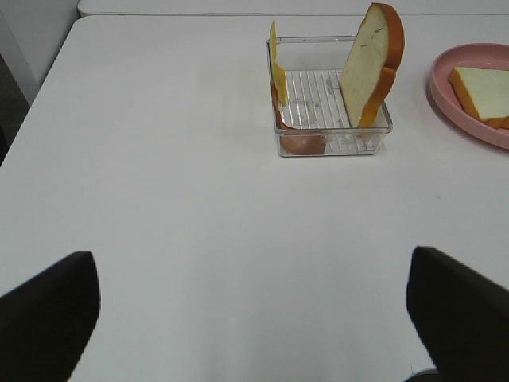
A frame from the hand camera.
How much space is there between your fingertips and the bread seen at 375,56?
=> 39.1 centimeters
